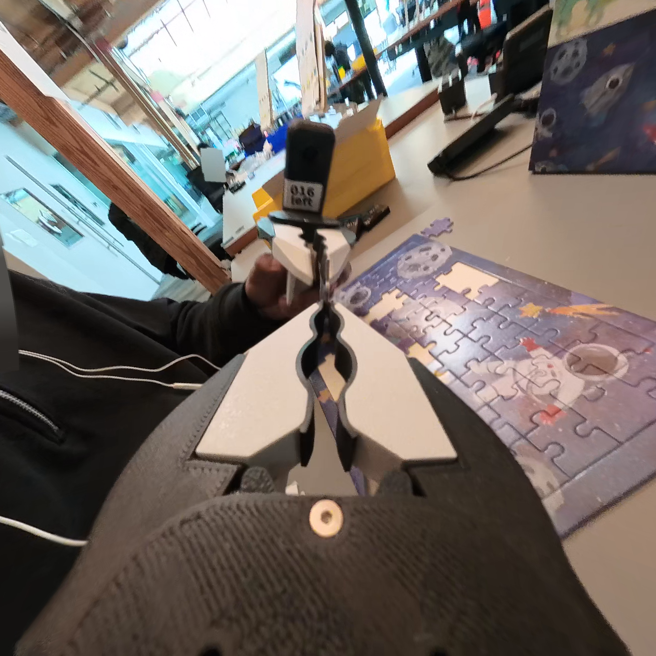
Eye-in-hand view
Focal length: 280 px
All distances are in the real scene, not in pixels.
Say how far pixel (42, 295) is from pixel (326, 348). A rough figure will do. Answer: Roughly 0.31 m.
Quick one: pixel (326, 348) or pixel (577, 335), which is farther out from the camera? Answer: Pixel (326, 348).
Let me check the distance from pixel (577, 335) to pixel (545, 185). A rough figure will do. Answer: Roughly 0.21 m.
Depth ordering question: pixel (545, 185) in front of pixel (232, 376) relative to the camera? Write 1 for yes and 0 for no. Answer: 0
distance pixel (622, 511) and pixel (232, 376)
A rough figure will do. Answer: Roughly 0.18 m.
